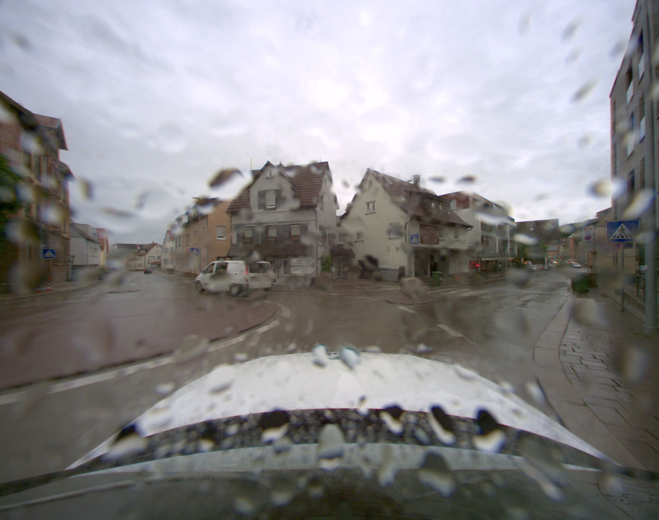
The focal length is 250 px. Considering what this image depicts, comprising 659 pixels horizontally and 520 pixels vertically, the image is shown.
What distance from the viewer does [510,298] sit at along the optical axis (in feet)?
37.7

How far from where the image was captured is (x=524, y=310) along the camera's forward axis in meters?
8.31

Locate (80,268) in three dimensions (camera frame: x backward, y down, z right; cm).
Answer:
(-3537, 141, -3640)

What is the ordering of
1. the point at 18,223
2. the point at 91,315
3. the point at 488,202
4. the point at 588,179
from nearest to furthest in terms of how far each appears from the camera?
the point at 91,315, the point at 588,179, the point at 18,223, the point at 488,202

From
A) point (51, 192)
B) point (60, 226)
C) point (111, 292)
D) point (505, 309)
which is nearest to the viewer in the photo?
point (505, 309)

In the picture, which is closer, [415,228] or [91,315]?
[91,315]

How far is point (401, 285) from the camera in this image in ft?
57.9

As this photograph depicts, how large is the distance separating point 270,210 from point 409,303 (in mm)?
12898

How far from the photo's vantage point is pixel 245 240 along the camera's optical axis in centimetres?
1892

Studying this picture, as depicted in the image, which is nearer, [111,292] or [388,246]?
[111,292]

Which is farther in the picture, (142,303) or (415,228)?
(415,228)

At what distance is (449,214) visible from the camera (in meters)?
26.6

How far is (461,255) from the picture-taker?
2622 centimetres

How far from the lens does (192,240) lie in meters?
30.5

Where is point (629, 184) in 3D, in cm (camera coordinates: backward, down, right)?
(-1594, -475, 1912)

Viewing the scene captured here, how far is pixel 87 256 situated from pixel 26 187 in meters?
27.9

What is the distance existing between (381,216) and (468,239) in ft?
55.6

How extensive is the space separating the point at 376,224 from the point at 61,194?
3501 centimetres

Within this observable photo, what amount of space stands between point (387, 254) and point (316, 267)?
23.8 ft

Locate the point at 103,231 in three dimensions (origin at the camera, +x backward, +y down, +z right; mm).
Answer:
(-67067, -7376, -62679)

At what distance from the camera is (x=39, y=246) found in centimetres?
2104

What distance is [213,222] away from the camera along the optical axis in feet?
81.8

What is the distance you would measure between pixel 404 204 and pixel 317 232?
854cm
